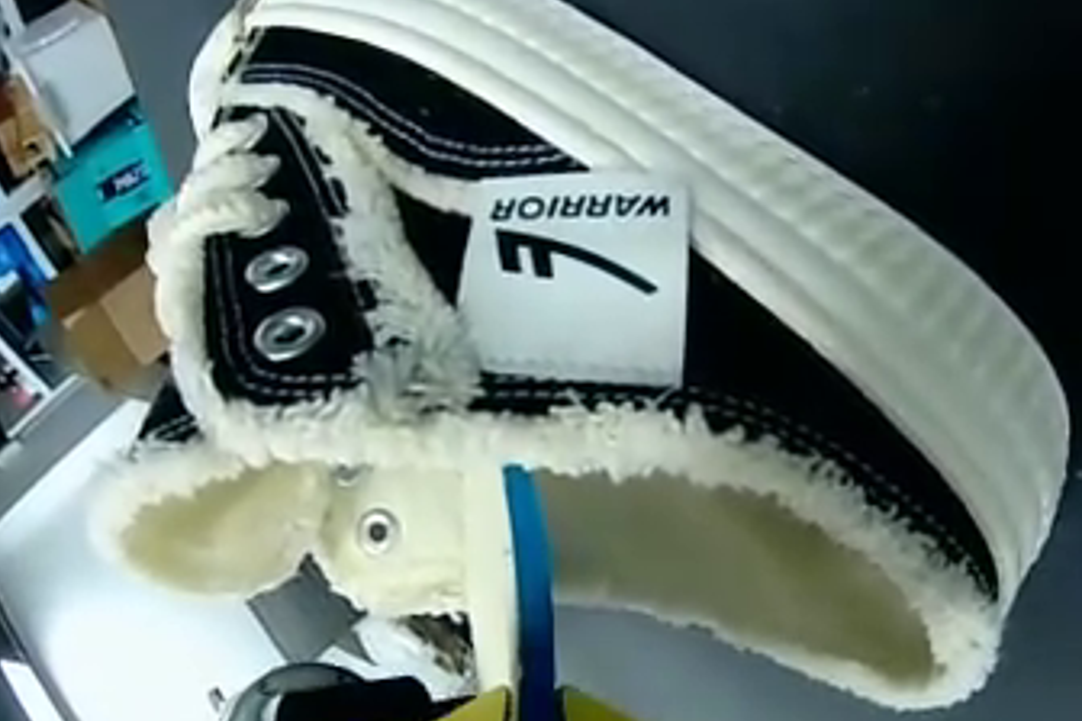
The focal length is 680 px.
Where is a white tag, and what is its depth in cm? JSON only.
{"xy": [581, 255], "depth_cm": 10.1}
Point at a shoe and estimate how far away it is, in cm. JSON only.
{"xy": [471, 239], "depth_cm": 10.7}
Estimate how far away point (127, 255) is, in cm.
172.1
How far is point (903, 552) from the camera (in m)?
0.09
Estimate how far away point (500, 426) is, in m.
0.09
